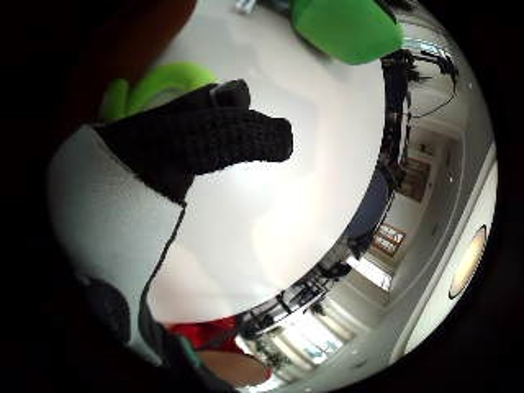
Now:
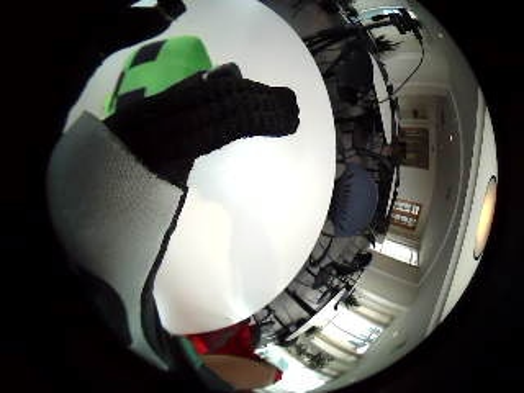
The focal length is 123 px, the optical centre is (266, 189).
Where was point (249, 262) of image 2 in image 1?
[321, 217]
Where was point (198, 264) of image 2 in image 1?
[291, 199]
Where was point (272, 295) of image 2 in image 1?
[304, 272]
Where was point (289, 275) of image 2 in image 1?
[325, 251]
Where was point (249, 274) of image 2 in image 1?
[313, 234]
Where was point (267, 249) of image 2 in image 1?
[335, 208]
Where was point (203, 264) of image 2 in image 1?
[295, 201]
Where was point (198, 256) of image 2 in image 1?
[298, 185]
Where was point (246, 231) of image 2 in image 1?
[337, 176]
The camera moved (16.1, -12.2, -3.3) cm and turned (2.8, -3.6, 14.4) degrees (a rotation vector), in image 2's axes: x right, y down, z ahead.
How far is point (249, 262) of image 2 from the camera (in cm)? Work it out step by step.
Same point in image 1: (321, 217)
Lens distortion: too large to triangulate
Depth by eye ≈ 23.5 cm
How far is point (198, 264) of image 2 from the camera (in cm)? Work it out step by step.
Same point in image 1: (291, 199)
Lens distortion: too large to triangulate
Depth by eye ≈ 17.8 cm
